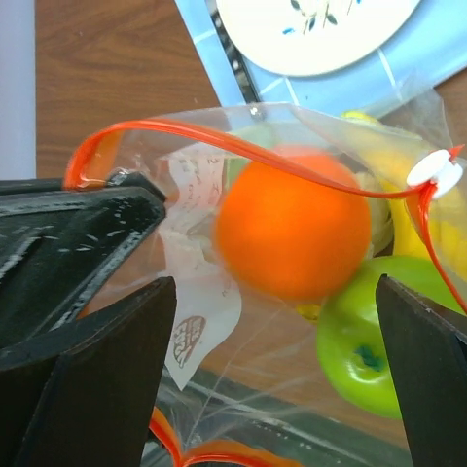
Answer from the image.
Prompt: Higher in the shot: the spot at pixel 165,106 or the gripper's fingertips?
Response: the spot at pixel 165,106

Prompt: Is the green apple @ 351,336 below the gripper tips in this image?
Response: yes

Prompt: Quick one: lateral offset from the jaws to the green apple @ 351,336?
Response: 3.9 centimeters to the right

